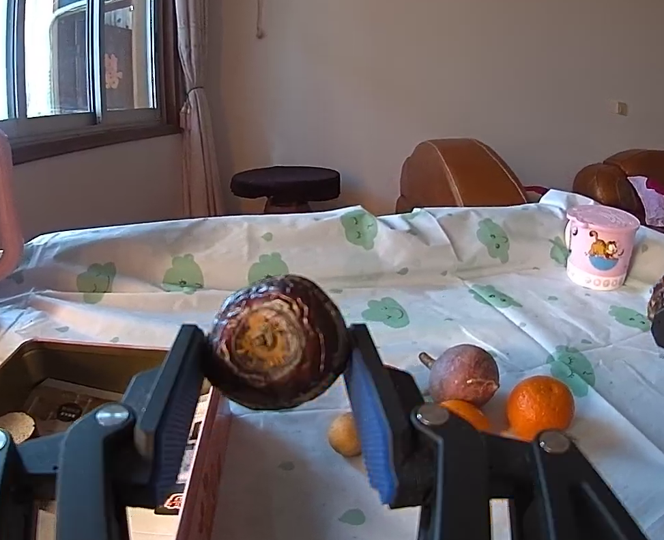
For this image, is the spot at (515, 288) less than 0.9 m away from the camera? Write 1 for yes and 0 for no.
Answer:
1
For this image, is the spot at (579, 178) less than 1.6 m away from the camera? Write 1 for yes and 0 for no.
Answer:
0
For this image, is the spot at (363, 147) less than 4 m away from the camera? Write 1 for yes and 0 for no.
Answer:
1
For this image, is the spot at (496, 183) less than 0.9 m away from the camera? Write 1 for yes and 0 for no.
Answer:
0
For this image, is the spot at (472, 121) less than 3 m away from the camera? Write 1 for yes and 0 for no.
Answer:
1
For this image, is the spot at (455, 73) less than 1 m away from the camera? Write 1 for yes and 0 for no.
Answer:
0
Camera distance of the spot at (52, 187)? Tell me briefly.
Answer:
1.25 m.
